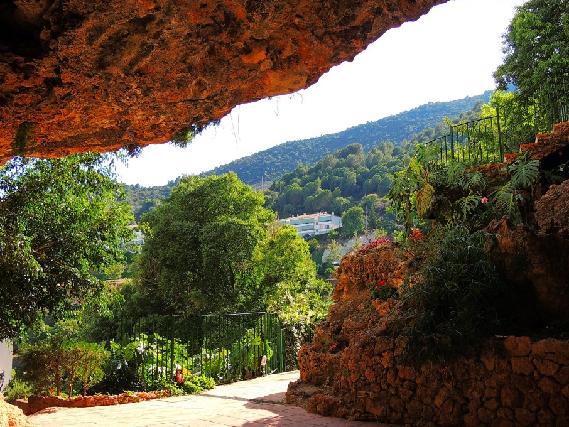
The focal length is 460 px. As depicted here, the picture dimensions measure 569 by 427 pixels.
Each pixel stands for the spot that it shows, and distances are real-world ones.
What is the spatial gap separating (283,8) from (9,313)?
728 cm

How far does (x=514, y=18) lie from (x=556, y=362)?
54.5 feet

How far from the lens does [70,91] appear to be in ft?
13.3

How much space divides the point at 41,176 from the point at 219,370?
19.1ft

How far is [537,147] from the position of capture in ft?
27.4

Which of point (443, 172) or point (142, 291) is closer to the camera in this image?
point (443, 172)

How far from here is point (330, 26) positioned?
4.20m

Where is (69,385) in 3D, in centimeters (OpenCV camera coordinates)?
(-438, 350, 954)

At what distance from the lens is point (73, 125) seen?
184 inches

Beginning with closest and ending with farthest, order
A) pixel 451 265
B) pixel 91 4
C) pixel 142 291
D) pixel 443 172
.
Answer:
1. pixel 91 4
2. pixel 451 265
3. pixel 443 172
4. pixel 142 291

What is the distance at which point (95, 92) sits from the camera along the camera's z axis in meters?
4.19

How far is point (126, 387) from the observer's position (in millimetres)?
9794

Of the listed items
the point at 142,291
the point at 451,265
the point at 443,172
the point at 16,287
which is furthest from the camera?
the point at 142,291

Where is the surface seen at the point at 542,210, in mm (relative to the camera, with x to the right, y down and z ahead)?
(4077, -45, 7267)

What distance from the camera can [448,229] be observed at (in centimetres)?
844

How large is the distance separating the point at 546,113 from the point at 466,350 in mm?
7440

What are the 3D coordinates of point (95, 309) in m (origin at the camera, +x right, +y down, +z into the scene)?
(-3.90, 1.97, 9.64)

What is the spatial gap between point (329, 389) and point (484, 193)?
460 centimetres

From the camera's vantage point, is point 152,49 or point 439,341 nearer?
point 152,49

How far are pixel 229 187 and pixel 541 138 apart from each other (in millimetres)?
16841

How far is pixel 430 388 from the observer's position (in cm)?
563

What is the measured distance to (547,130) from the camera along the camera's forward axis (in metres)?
9.65

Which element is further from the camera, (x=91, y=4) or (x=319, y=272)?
(x=319, y=272)
